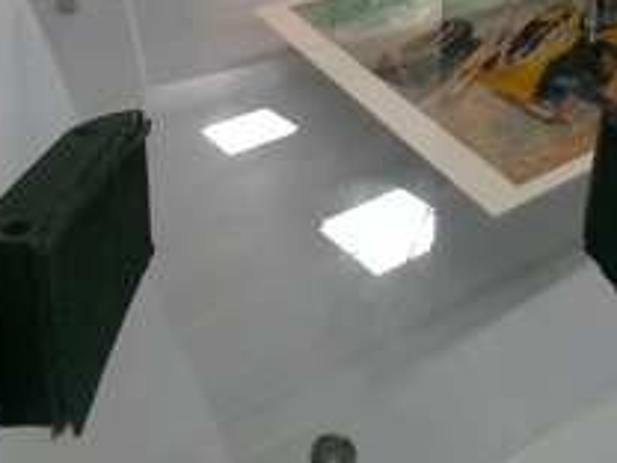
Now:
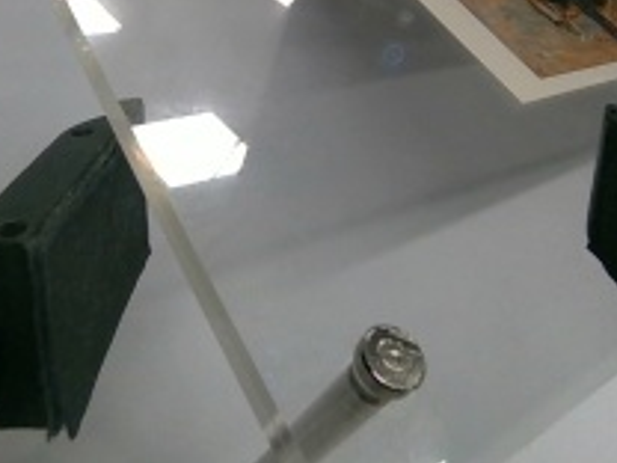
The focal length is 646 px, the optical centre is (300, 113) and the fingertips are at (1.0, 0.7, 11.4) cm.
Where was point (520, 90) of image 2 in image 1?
[494, 204]
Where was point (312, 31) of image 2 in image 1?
[312, 204]
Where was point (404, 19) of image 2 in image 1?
[394, 165]
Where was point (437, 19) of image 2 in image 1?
[423, 157]
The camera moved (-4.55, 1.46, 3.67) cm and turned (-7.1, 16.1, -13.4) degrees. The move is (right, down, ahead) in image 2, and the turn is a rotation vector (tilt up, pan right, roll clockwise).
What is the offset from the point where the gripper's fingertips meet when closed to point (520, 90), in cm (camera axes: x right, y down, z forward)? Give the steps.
Match in image 1: (494, 204)
Lens distortion: small
With the camera's turn undone = (494, 204) rotated by (7.1, -16.1, 13.4) degrees = (292, 141)
Disparity in x = 292 - 520 = -228 px
Pixels from centre = 292 - 300 = -8 px
Depth = (focal length × move right - pixels from centre × move ahead) / disparity = (646 × (-4.55) - (-8) × 3.67) / (-228) = (-2939.3 - (-29.36)) / (-228) = -2909.94 / (-228) = 12.8 cm
Right of the camera = (x - centre x) × depth / focal length = (520 - 300) × 12.8 / 646 = 4.4 cm
Down from the camera = (y - centre y) × depth / focal length = (90 - 113) × 12.8 / 646 = -0.5 cm
From the fingertips = (right, down, depth) - fingertips = (4.4, -0.5, 12.8) - (1.0, 0.7, 11.4) = (3.4, -1.2, 1.4) cm
Between the fingers? no
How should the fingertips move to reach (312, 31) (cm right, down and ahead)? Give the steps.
Match in image 1: (312, 204)
Lens distortion: small
With the camera's turn undone = (312, 204) rotated by (7.1, -16.1, 13.4) degrees = (116, 104)
Disparity in x = 116 - 312 = -196 px
Pixels from centre = 116 - 300 = -184 px
Depth = (focal length × move right - pixels from centre × move ahead) / disparity = (646 × (-4.55) - (-184) × 3.67) / (-196) = (-2939.3 - (-675.28)) / (-196) = -2264.02 / (-196) = 11.6 cm
Right of the camera = (x - centre x) × depth / focal length = (312 - 300) × 11.6 / 646 = 0.2 cm
Down from the camera = (y - centre y) × depth / focal length = (31 - 113) × 11.6 / 646 = -1.5 cm
From the fingertips = (right, down, depth) - fingertips = (0.2, -1.5, 11.6) - (1.0, 0.7, 11.4) = (-0.8, -2.2, 0.2) cm
Between the fingers? no
